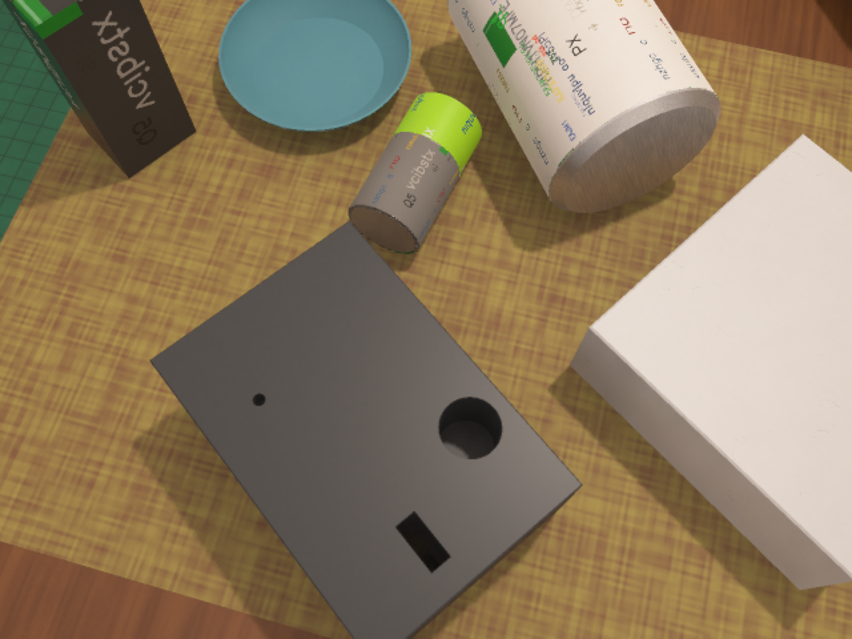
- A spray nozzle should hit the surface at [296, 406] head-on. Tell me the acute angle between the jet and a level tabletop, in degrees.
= 90
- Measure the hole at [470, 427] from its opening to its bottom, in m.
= 0.03
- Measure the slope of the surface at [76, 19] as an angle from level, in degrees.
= 90
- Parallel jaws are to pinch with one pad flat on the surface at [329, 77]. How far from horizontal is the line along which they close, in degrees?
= 90
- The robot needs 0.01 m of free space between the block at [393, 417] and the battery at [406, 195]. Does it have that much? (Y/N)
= Y.
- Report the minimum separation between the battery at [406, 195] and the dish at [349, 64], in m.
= 0.01
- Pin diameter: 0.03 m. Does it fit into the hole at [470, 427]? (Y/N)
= N.
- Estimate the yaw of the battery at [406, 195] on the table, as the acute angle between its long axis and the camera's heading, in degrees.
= 26
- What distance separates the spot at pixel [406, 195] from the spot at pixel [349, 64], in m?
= 0.10
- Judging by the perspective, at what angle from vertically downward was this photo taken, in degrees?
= 22
